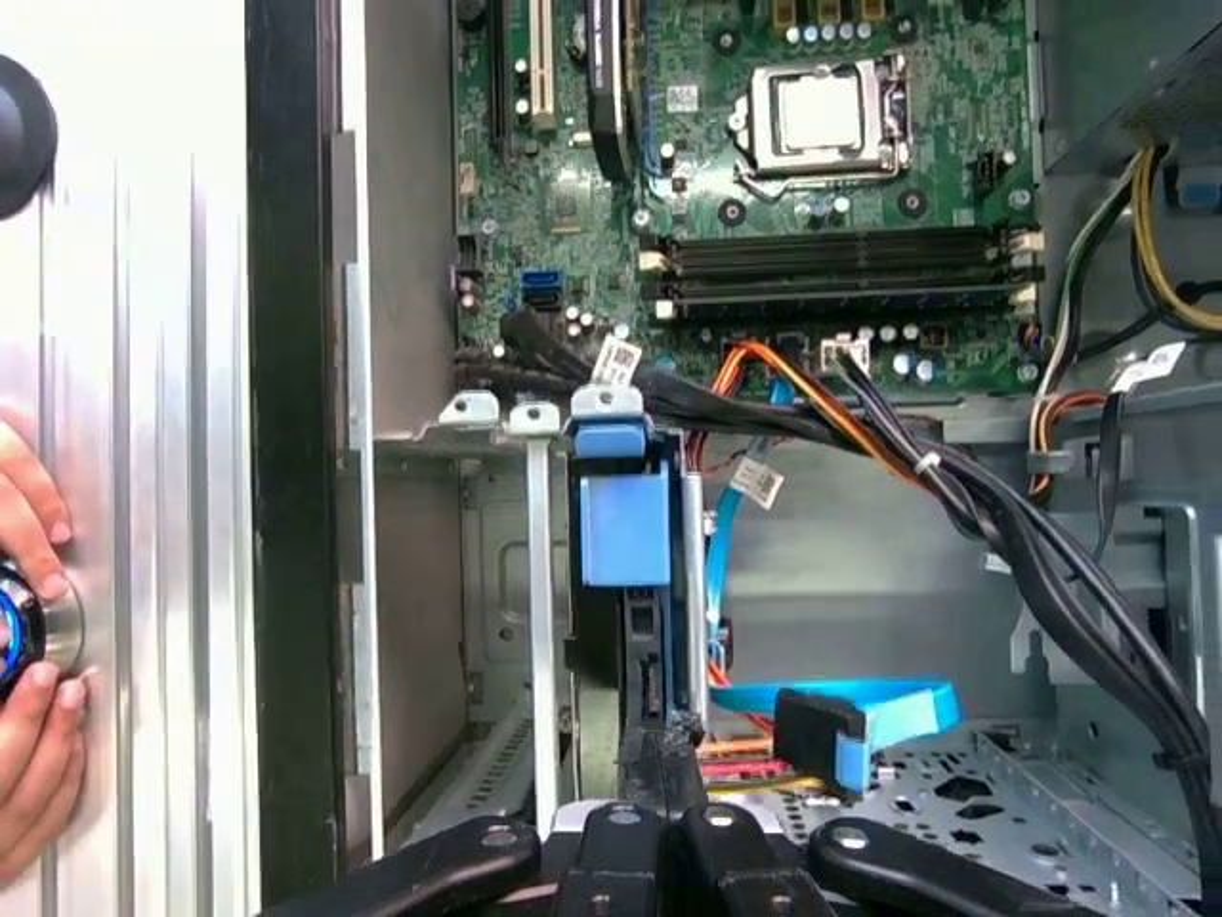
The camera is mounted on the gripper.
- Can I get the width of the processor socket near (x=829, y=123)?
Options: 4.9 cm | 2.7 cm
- 4.9 cm
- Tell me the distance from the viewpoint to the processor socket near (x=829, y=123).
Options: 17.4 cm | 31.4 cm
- 31.4 cm
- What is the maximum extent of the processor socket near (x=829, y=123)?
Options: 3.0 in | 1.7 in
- 3.0 in
